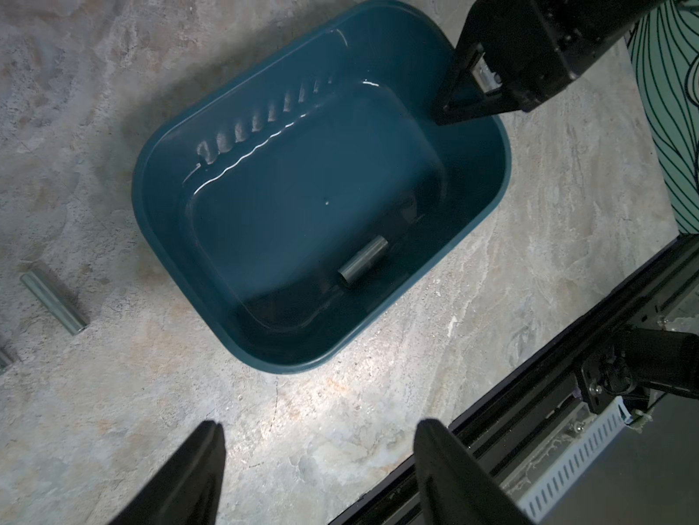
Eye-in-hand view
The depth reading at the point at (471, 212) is 24cm.
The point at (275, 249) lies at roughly 24cm from the camera.
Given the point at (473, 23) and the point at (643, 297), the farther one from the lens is the point at (643, 297).
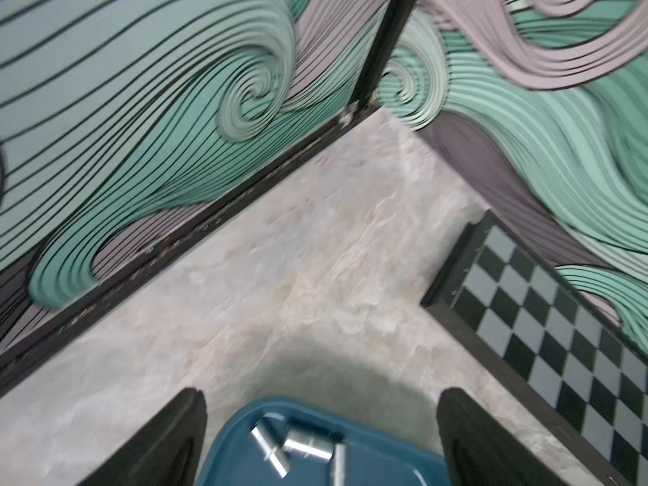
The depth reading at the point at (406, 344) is 33cm.
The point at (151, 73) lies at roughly 20cm from the camera.
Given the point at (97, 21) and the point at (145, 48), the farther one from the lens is the point at (145, 48).
